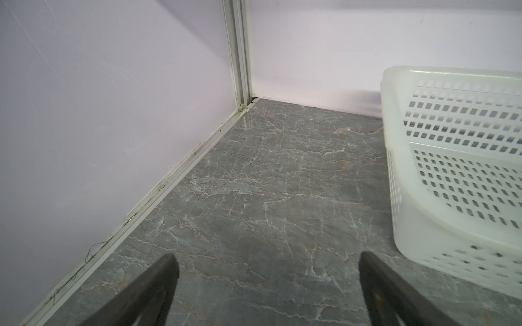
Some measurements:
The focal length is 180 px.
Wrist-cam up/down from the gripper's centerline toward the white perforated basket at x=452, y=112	Up
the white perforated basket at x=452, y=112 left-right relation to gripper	Right
